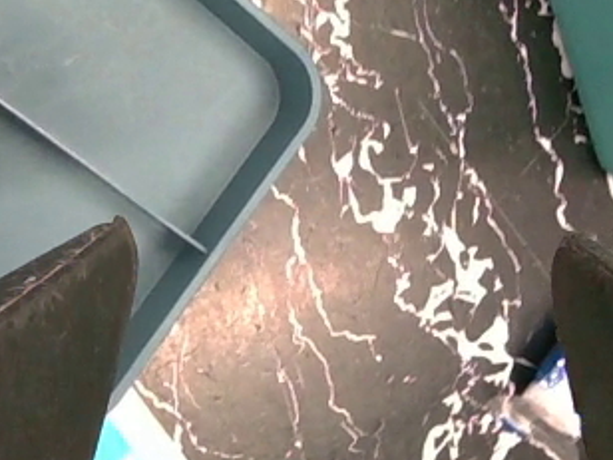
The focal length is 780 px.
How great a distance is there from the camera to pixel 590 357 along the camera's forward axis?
4.95 inches

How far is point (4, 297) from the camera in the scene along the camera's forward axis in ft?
0.36

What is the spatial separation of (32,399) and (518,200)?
0.28 metres

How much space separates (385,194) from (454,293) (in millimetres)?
58

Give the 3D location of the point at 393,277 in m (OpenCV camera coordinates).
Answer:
(0.037, 0.020, 0.335)

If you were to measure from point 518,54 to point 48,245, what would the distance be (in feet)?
0.71

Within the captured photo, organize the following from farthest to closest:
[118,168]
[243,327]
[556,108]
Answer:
[556,108]
[243,327]
[118,168]

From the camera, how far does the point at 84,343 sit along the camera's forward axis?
0.13 m

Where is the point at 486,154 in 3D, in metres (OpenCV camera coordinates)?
(0.081, -0.034, 0.346)

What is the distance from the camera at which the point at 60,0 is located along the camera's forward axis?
264mm

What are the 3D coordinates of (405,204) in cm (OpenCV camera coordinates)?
(4.2, -1.1, 33.2)

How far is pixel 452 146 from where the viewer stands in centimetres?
33.8

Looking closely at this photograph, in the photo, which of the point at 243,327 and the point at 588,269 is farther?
the point at 243,327

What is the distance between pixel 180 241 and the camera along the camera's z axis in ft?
0.95

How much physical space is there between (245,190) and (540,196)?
0.15m

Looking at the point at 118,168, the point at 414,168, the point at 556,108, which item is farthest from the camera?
the point at 556,108

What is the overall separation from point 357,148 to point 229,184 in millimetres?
57

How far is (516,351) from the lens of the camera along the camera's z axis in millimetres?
367

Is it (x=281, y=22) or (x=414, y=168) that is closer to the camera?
(x=281, y=22)

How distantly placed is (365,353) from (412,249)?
4.8 cm

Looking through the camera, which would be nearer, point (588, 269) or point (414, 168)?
point (588, 269)

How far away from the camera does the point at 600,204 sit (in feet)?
1.24

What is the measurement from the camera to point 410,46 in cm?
32.4
